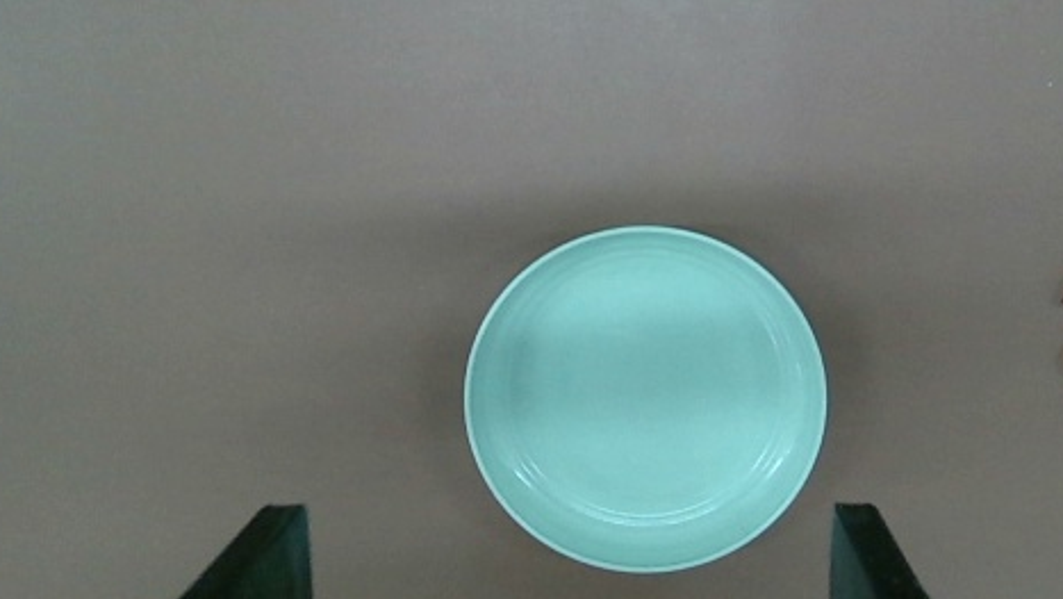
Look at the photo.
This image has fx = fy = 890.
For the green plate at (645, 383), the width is 19.6 centimeters.
